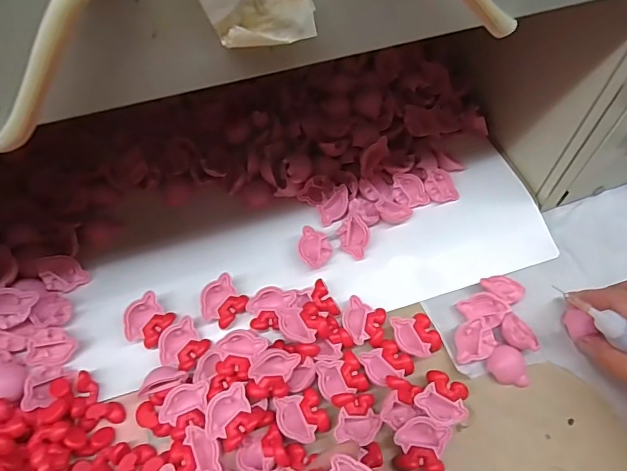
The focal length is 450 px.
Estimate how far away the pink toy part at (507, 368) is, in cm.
33.8
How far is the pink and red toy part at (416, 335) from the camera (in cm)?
34.9
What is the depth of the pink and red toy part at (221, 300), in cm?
35.2
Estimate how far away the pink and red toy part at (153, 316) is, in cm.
34.4
